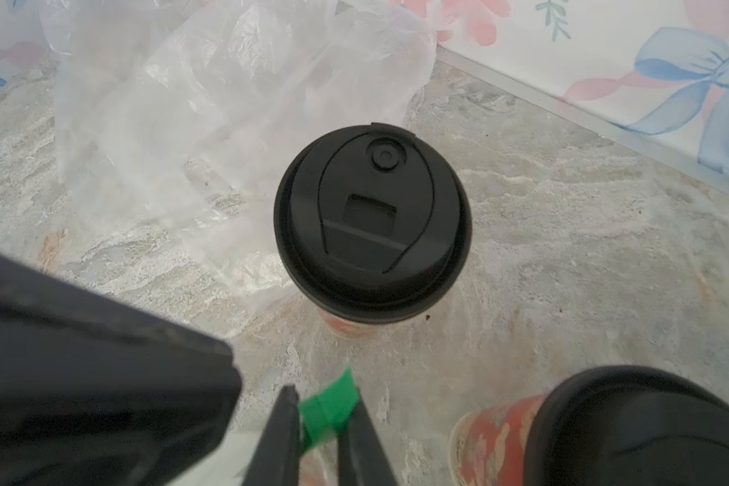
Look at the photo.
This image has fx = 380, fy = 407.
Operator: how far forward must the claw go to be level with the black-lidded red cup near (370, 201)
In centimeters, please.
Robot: Roughly 8.8 centimeters.
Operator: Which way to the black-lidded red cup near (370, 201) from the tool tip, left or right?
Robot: Right.
